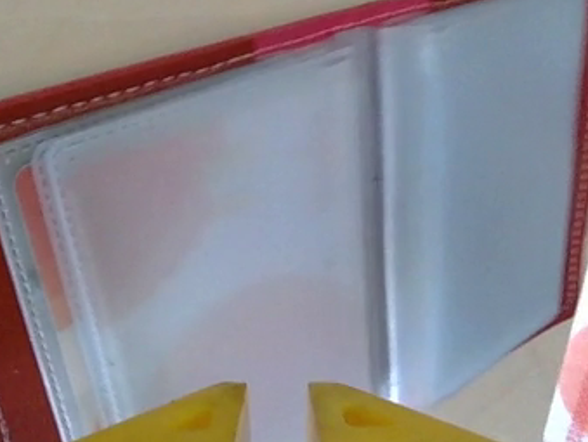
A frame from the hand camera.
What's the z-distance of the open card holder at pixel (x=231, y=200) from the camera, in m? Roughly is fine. 0.11
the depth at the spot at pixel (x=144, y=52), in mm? 102
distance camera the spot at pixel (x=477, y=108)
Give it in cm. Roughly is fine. 14
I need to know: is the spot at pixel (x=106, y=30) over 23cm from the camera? No
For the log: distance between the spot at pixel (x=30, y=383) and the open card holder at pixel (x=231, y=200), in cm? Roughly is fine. 4
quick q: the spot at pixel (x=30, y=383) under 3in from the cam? No
